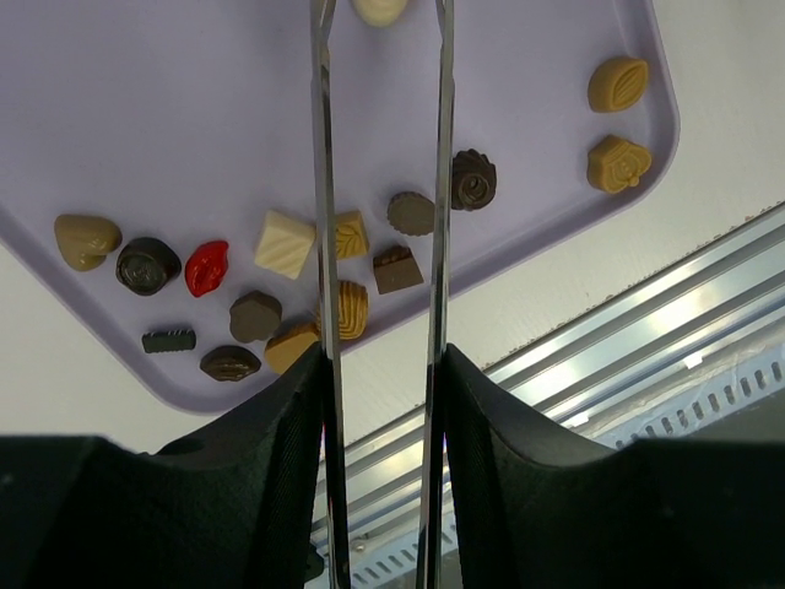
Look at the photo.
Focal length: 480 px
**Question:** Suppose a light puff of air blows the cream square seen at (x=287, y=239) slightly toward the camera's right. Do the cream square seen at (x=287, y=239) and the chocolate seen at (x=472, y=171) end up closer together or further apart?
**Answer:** Closer together

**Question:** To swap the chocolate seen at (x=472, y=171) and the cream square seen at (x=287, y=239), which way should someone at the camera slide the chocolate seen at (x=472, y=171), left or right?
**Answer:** Left

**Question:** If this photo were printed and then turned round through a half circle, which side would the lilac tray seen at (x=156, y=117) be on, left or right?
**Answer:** Right

